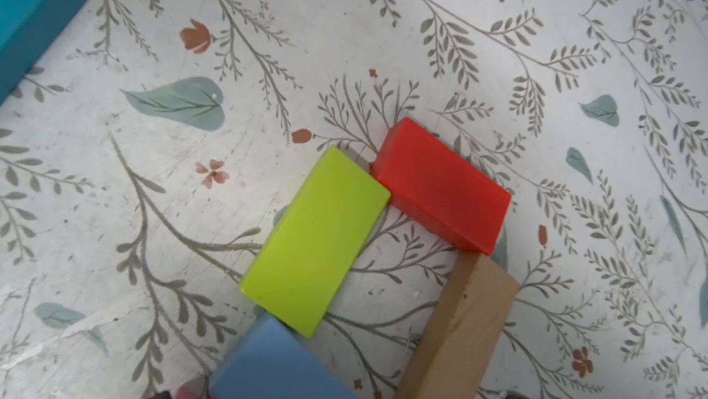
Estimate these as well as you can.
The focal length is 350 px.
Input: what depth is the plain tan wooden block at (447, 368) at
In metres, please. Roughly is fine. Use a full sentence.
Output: The plain tan wooden block at (447, 368) lies at roughly 0.14 m from the camera.
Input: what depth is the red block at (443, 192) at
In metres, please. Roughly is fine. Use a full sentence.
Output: The red block at (443, 192) lies at roughly 0.14 m from the camera.
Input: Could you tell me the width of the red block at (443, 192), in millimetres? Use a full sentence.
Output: The real width of the red block at (443, 192) is roughly 32 mm.
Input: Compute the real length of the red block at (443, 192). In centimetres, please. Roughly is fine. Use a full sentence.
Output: Based on the photo, the length of the red block at (443, 192) is estimated at 6 cm.
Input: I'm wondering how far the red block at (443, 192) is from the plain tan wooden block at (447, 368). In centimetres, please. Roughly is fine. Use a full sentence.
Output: The red block at (443, 192) lies at a distance from the plain tan wooden block at (447, 368) of about 7 cm.
